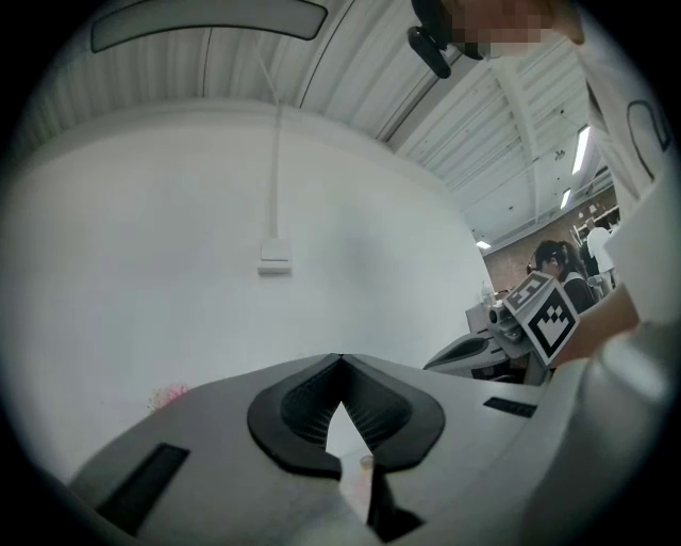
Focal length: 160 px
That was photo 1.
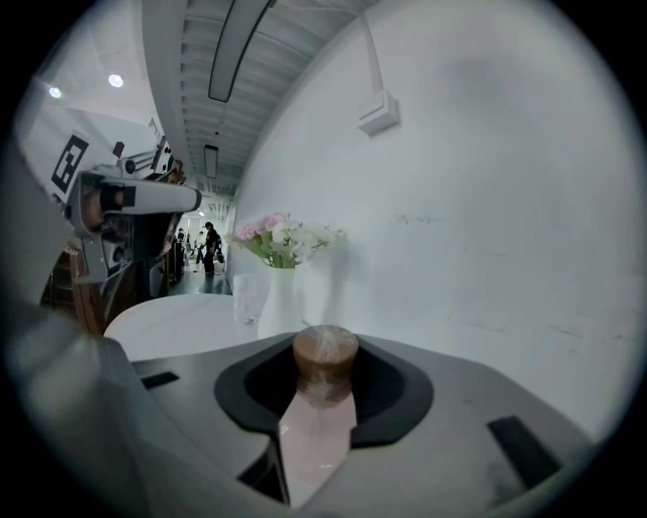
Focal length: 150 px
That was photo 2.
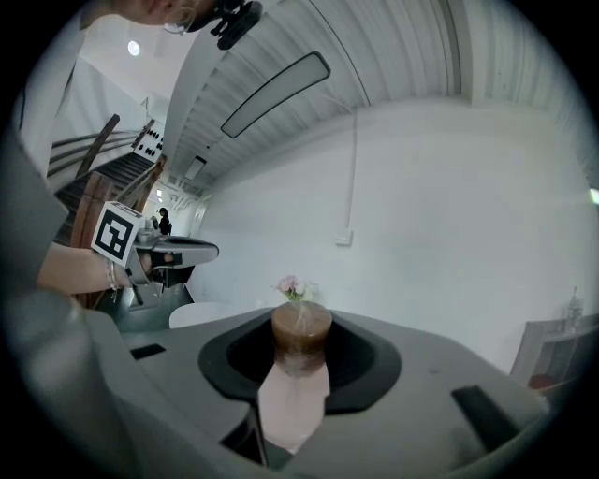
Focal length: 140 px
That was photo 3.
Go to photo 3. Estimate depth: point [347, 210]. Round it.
81 cm
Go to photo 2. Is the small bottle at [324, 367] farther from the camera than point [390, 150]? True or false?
false
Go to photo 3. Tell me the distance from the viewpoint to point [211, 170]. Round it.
285 cm
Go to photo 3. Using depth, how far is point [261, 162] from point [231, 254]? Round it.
128 cm
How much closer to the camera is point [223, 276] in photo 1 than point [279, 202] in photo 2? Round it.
41 cm
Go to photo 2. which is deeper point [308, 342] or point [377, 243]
point [377, 243]
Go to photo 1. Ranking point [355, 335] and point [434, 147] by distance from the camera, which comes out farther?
point [434, 147]
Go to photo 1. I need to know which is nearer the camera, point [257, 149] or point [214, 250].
point [214, 250]
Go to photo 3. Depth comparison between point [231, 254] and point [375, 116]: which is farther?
point [231, 254]
